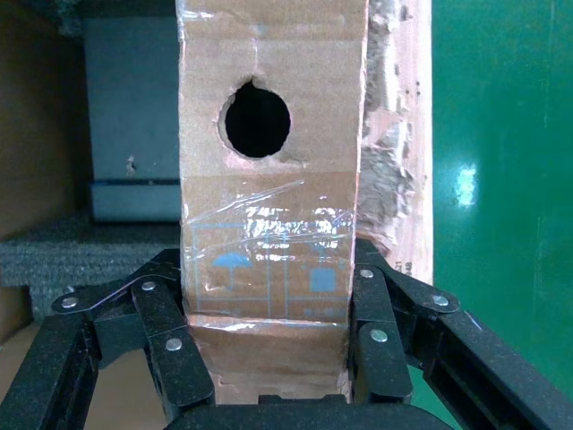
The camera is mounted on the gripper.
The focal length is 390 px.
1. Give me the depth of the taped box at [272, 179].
I'd say 10.1 centimeters.
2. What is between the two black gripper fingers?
A brown cardboard piece with clear tape
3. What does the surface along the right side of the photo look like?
It is a smooth, shiny green surface with a bright reflection on it.
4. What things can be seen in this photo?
There is a black gripper, a taped cardboard box with a round hole, some dark grey foam, and a torn, pale pinkish edge beside the box.
